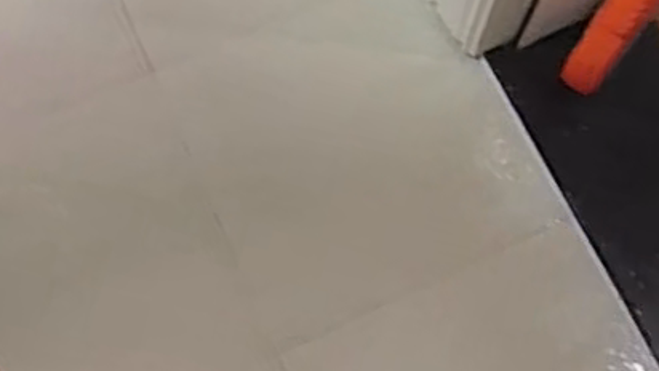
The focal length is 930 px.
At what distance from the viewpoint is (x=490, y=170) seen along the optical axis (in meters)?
0.90

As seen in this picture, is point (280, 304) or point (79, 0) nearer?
point (280, 304)

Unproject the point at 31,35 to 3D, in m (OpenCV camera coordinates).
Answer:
(-0.299, -0.151, 0.940)

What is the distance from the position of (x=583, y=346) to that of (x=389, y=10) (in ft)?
1.25

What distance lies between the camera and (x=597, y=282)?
2.781 ft

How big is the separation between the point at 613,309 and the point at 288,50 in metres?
0.40

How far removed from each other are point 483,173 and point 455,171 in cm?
2.8

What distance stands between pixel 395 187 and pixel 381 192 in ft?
0.05

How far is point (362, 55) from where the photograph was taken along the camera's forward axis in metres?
0.94

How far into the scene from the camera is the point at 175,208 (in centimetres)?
90.5

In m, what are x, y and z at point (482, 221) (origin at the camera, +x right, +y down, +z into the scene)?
(0.146, 0.034, 0.886)

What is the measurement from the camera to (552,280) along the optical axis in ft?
2.81

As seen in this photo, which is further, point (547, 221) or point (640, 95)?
point (640, 95)

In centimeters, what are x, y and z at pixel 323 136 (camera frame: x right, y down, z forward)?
(-0.5, -4.9, 92.5)

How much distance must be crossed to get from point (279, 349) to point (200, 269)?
0.11 metres

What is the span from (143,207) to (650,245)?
1.814 ft

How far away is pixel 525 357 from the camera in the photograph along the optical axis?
0.83 m

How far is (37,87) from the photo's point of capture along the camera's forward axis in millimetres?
932

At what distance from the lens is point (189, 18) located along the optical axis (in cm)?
95.6

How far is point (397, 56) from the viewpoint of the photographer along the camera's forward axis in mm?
937
